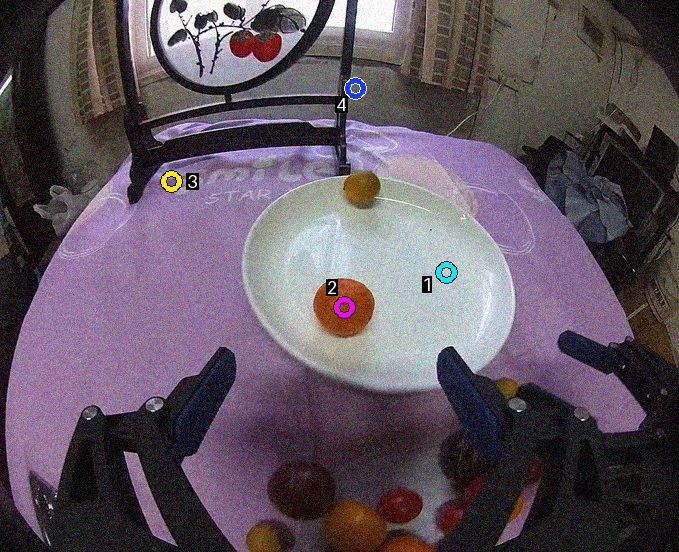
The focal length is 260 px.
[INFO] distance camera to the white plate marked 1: 25.3 cm
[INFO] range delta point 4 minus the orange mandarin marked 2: 60.8 cm
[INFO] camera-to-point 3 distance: 34.0 cm
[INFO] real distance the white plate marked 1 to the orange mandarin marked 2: 13.2 cm
